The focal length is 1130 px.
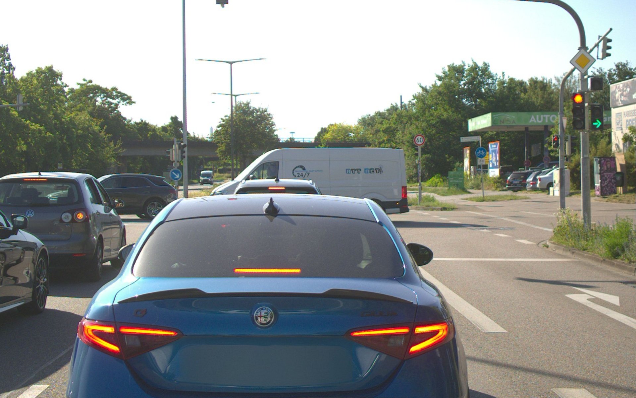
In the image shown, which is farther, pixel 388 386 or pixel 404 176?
pixel 404 176

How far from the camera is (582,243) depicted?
903 inches

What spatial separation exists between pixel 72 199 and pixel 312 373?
39.2 feet

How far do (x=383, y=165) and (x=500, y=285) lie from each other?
870 inches

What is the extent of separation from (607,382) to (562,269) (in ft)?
35.8

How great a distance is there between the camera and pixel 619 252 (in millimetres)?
19724

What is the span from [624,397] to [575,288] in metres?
8.24

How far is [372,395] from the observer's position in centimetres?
460

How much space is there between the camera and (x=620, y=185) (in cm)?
5559

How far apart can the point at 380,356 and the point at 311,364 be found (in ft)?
0.92

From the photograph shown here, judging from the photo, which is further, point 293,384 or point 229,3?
point 229,3

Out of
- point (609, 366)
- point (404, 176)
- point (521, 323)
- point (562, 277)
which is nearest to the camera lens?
point (609, 366)

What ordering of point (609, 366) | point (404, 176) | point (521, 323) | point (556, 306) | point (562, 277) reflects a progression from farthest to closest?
point (404, 176)
point (562, 277)
point (556, 306)
point (521, 323)
point (609, 366)

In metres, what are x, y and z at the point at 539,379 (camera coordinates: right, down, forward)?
(1.71, 1.40, 8.69)

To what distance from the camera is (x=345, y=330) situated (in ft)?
15.1

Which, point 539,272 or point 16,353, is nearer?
point 16,353

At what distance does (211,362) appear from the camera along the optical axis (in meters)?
4.65

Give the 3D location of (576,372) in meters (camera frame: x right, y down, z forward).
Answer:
(2.07, 1.41, 9.04)

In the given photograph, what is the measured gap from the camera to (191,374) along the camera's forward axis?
4.59 meters

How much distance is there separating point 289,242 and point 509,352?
5.51 m

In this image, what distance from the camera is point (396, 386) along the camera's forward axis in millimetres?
4644

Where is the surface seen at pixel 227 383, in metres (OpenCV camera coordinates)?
(-0.37, 0.78, 4.71)

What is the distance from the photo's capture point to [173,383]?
15.1ft
